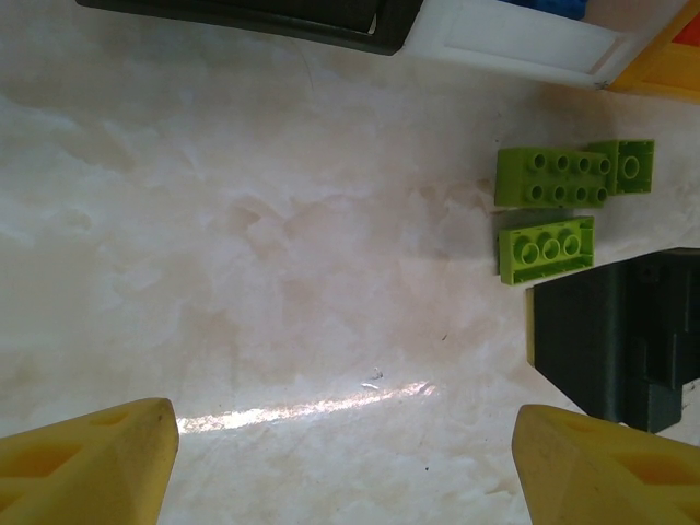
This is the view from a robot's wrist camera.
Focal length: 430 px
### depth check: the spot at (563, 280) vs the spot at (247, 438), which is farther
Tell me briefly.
The spot at (247, 438) is deeper.

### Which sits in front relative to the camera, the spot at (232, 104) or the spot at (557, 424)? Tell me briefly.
The closer one is the spot at (557, 424).

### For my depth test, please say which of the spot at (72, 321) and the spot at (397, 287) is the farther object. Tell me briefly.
The spot at (397, 287), I'd say.

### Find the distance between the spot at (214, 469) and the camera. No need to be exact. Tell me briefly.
Depth: 21 cm.

